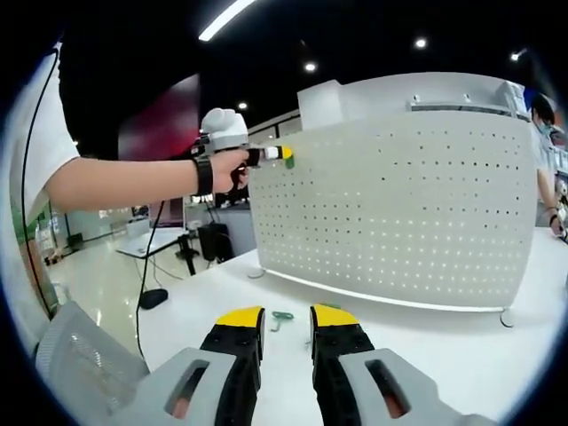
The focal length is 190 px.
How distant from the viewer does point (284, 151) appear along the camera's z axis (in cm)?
36.5

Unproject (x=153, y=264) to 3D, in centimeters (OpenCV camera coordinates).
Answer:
(-236.0, 80.6, 264.7)

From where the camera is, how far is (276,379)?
0.650 feet

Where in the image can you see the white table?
(426, 346)

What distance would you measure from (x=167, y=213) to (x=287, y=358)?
0.801 meters

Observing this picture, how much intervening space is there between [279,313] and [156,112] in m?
0.892

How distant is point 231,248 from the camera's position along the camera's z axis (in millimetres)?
2664

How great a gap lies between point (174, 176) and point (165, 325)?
33.7 cm

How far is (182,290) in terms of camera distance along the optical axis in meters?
0.468

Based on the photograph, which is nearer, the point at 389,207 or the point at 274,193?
the point at 389,207

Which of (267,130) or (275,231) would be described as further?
(267,130)

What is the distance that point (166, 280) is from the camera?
2.111 metres

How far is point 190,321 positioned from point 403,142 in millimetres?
554

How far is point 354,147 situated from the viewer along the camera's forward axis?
1.041 ft

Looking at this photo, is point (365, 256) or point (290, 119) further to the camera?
point (290, 119)

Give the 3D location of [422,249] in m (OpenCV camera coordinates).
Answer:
(0.245, 0.055, 0.274)

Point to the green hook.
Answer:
[289,162]

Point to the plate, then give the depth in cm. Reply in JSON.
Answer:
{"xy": [399, 213], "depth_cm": 29.2}

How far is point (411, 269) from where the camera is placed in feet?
0.960

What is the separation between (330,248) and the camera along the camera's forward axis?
40.4cm
